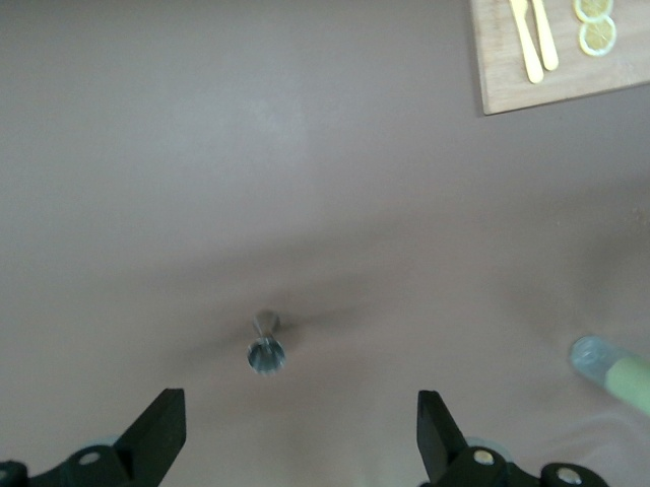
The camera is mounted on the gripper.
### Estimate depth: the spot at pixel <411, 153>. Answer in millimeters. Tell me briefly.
The depth of the spot at pixel <411, 153> is 591 millimeters.

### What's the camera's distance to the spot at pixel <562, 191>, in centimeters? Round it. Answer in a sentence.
Seen from the camera, the spot at pixel <562, 191> lies at a depth of 64 centimeters.

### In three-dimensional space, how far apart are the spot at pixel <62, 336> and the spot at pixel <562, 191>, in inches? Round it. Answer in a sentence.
The 3D distance between the spot at pixel <62, 336> and the spot at pixel <562, 191> comes to 32 inches.

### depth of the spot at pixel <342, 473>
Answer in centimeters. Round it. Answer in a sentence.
The camera is separated from the spot at pixel <342, 473> by 68 centimeters.

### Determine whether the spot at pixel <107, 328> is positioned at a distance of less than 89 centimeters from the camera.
yes

